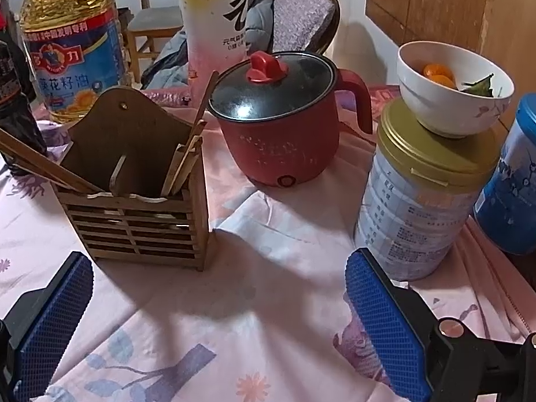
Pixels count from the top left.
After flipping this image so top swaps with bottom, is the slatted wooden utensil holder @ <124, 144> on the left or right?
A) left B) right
A) left

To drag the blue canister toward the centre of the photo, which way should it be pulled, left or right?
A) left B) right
A) left

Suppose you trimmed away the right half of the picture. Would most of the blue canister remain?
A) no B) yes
A) no

